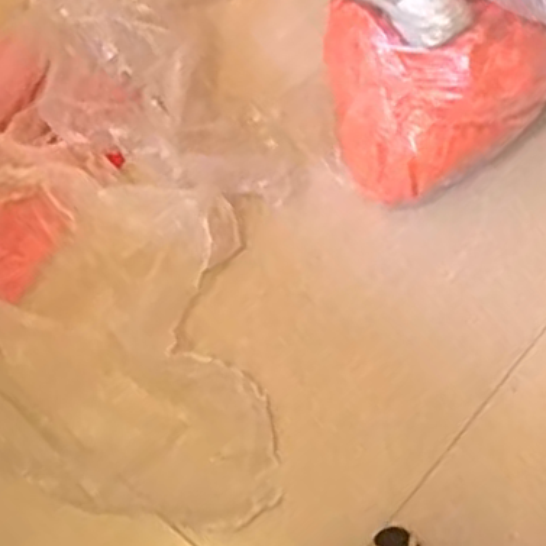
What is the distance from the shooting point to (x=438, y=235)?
1329 mm

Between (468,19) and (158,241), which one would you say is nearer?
(468,19)

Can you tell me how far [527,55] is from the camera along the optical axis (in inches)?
45.68

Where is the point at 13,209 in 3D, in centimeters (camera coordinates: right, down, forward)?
(-34.7, -8.6, 134.1)

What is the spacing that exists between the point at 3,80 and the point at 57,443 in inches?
19.79

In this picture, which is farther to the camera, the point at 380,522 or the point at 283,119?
the point at 283,119

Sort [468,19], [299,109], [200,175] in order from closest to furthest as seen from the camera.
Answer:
[468,19]
[200,175]
[299,109]

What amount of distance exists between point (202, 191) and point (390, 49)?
1.011ft

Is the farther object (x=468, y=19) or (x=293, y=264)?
(x=293, y=264)

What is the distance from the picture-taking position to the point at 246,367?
1.314 m

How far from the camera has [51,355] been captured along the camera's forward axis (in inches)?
52.65

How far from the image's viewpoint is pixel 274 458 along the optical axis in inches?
50.47

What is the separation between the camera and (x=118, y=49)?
4.399 ft

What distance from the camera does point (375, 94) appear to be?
122.2 centimetres

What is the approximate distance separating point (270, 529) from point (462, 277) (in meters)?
0.438

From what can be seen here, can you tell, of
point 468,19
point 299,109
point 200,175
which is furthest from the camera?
point 299,109

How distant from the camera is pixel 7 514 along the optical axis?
127.8 cm

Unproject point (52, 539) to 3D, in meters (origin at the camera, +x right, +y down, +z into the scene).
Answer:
(-0.282, 0.348, 1.268)

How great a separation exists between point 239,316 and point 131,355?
157 mm

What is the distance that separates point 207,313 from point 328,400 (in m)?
0.212

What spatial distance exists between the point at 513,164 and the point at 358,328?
1.099 ft

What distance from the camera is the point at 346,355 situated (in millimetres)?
1289

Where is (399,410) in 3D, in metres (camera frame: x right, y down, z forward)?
(0.173, 0.188, 1.267)
